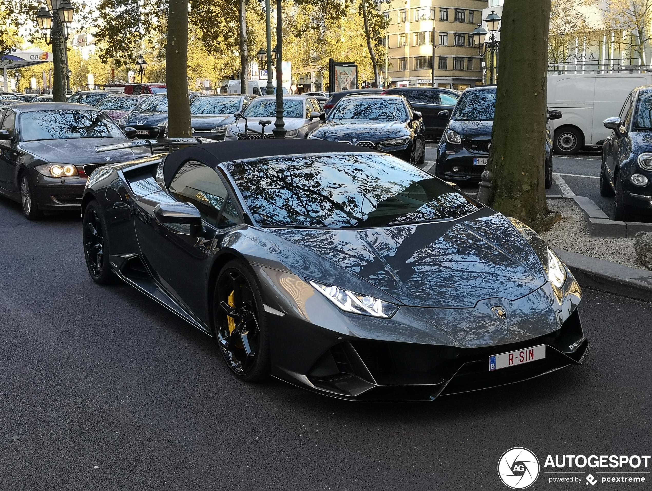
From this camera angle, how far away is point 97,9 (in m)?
31.3

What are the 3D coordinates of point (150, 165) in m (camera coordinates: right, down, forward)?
(-1.43, -0.65, 6.05)

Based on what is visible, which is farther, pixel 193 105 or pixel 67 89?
pixel 67 89

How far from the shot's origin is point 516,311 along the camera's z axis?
3.70 m

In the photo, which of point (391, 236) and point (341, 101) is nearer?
point (391, 236)

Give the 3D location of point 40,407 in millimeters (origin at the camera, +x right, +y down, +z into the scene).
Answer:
(-1497, 848, 3916)

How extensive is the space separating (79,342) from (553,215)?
5307 mm

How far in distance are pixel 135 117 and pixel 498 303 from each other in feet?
58.1

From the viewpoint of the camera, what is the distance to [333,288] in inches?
145

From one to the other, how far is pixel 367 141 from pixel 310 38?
5280 cm

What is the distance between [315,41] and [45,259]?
1946 inches

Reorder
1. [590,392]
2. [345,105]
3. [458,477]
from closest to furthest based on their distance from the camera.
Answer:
[458,477] → [590,392] → [345,105]

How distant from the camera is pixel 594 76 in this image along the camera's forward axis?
17.3 m

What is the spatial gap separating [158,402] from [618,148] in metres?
7.07

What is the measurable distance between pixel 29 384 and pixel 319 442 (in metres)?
1.84

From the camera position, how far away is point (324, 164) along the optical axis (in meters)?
5.01

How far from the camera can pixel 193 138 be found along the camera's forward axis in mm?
9383

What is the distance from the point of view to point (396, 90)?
2439 centimetres

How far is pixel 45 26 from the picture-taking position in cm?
2528

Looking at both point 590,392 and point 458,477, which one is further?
point 590,392

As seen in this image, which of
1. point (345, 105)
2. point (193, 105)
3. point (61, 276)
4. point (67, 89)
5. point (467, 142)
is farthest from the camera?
point (67, 89)

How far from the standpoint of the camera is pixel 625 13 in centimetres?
4262

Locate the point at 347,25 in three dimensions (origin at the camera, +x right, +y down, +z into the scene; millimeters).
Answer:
(1816, -18194, 61750)
